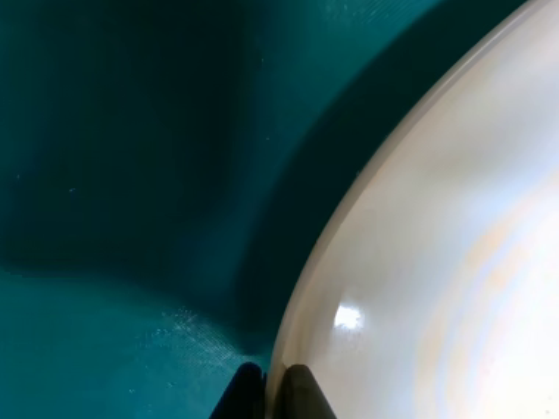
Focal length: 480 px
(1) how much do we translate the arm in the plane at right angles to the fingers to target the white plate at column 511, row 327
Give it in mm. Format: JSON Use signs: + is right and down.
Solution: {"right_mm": 53, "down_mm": -5}
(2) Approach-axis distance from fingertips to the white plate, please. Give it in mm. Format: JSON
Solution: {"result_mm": 12}
